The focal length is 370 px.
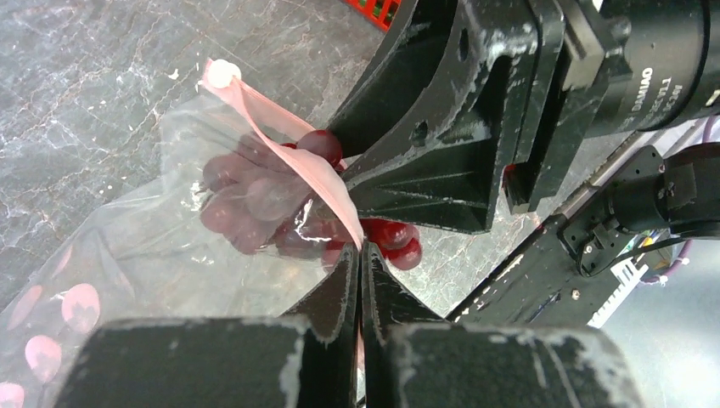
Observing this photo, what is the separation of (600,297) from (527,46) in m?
0.447

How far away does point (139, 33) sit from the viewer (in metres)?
0.341

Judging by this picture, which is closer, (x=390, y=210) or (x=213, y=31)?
(x=390, y=210)

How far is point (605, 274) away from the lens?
434 mm

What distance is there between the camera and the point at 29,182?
0.301 m

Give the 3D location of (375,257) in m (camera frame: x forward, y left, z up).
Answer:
(0.126, -0.003, -0.018)

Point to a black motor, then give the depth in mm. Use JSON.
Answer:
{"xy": [658, 85], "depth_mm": 107}

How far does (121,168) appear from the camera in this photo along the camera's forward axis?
0.320 meters

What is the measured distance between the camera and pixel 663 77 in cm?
10.6

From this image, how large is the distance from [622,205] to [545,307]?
149 mm

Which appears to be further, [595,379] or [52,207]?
[52,207]

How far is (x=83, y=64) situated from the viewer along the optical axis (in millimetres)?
324

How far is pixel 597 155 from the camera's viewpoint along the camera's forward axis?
18.27 inches

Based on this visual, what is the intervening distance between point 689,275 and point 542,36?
0.564 meters

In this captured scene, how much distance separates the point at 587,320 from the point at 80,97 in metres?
0.562

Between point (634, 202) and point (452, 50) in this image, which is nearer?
point (452, 50)

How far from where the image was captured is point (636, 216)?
16.02 inches

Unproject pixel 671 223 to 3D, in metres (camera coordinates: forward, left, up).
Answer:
(0.370, -0.311, -0.018)
